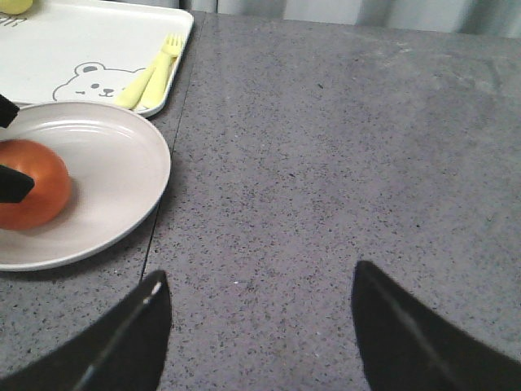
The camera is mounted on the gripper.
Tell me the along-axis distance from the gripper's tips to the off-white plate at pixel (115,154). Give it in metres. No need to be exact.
0.28 metres

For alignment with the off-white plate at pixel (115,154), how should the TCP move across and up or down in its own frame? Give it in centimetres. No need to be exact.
left 15 centimetres, then down 4 centimetres

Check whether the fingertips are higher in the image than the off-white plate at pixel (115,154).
no

